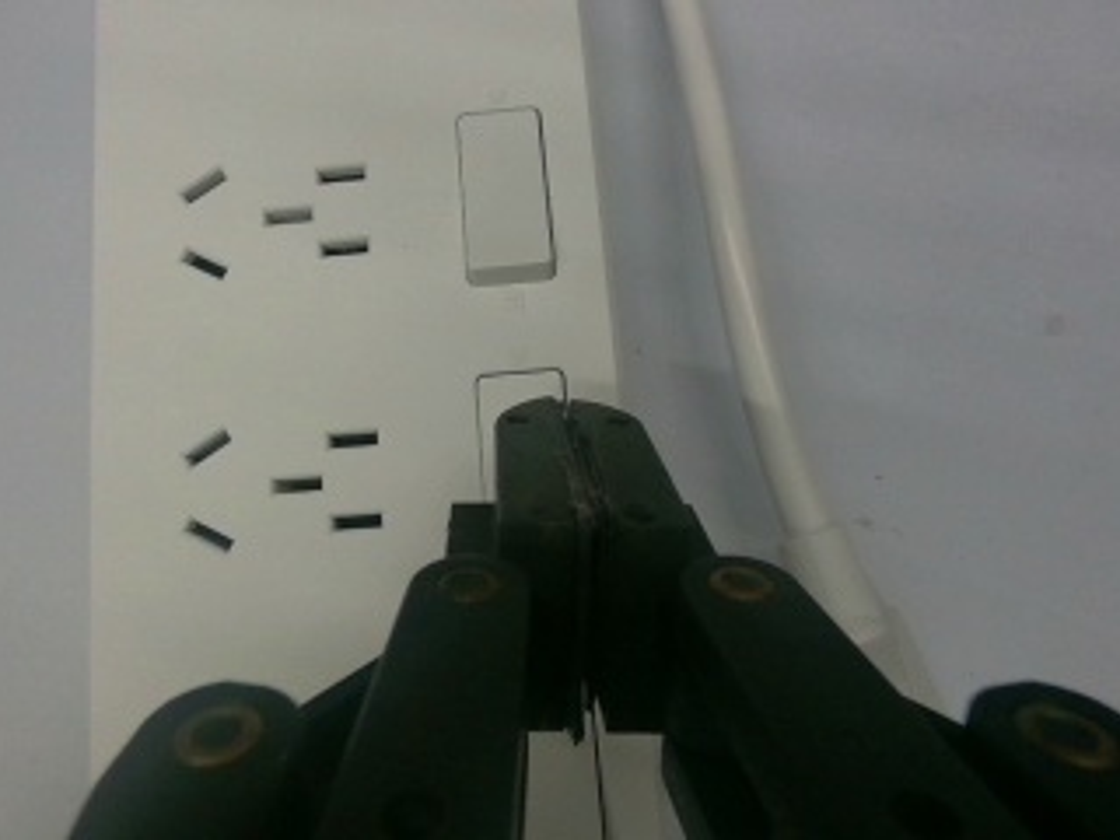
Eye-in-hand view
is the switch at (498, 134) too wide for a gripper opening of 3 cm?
no
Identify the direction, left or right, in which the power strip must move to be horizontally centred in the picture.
right
